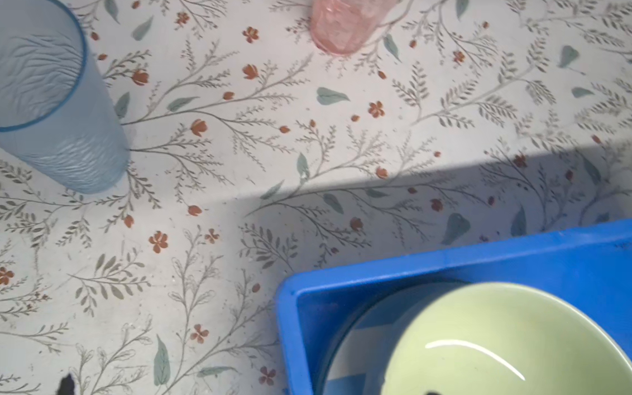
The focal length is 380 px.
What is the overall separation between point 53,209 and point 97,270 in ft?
0.21

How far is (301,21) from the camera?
39.1 centimetres

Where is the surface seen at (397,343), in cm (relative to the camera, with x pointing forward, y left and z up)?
(21.5, -4.1, -7.4)

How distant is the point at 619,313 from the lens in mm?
377

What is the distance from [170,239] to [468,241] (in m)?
0.26

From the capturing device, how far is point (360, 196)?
0.36 m

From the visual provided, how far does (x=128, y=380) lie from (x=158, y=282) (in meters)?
0.07

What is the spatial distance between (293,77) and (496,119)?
20.1 centimetres

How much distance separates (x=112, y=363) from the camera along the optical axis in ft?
0.88

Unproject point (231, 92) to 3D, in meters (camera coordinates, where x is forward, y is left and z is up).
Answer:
(0.353, 0.082, 0.094)

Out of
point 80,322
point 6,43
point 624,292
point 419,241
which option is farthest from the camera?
point 624,292

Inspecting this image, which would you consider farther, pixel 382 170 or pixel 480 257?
pixel 382 170

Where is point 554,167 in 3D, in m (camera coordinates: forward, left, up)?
(0.411, -0.219, 0.026)

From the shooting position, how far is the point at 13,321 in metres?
0.26

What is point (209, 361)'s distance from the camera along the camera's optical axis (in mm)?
288

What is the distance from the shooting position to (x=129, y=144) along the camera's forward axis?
12.45 inches

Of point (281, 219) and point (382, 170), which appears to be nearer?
point (281, 219)

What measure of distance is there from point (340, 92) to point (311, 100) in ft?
0.10

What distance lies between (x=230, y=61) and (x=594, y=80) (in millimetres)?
372

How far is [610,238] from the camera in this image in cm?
28.1

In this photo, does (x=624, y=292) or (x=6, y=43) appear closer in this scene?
(x=6, y=43)

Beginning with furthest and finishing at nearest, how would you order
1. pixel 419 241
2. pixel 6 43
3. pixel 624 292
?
pixel 624 292
pixel 419 241
pixel 6 43

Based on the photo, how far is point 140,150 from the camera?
317mm
